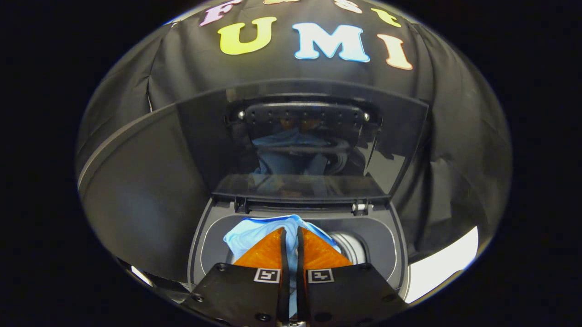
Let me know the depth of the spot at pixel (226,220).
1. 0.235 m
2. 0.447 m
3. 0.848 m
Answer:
1
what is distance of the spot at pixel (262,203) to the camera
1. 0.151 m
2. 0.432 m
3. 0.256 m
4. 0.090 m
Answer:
3
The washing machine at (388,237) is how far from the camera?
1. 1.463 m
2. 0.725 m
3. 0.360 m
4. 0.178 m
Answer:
4
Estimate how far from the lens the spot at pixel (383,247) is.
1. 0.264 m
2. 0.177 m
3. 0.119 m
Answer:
2
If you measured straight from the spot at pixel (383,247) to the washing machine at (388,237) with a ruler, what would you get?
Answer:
0.024 m
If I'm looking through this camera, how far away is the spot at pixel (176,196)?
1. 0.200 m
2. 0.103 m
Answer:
1
